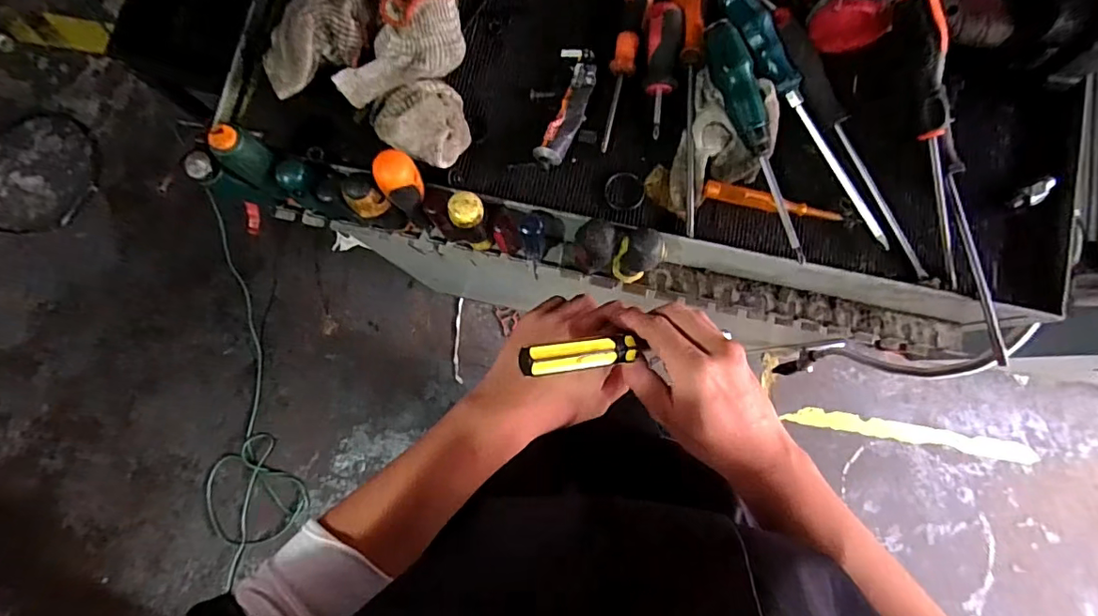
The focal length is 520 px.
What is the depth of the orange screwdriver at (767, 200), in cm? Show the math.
Opposite edges: (702, 188), (843, 218)
True size across the view ≈ 11.8 cm
Size in the image = √((843 - 702)² + (218 - 188)²) = 144 px
Depth = focal length · true size / size in the image = 520 · 11.8 / 144 = 42.6 cm
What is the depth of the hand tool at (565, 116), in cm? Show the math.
Opposite edges: (583, 49), (549, 169)
True size across the view ≈ 10.5 cm
Size in the image = √((583 - 549)² + (169 - 49)²) = 125 px
Depth = focal length · true size / size in the image = 520 · 10.5 / 125 = 43.7 cm
